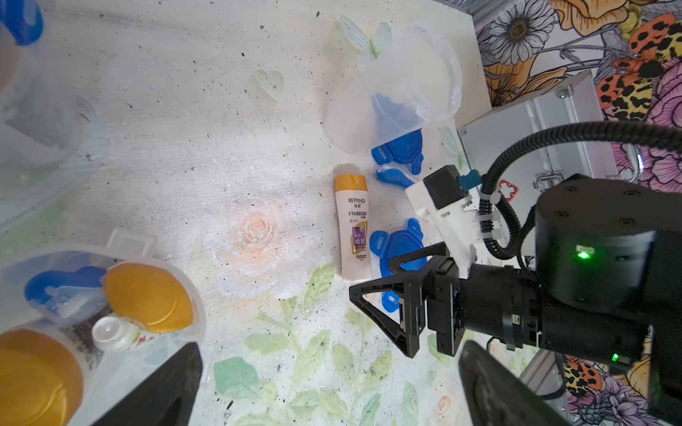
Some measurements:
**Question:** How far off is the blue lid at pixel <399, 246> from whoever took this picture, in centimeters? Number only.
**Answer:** 36.3

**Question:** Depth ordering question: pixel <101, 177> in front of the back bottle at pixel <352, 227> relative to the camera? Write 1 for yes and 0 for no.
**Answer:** 1

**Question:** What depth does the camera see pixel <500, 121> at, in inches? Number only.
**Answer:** 17.4

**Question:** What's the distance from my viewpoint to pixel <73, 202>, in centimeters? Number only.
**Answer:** 19.1

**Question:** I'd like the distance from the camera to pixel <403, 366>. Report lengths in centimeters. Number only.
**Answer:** 35.8

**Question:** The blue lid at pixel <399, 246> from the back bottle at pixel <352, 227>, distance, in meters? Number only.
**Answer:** 0.093

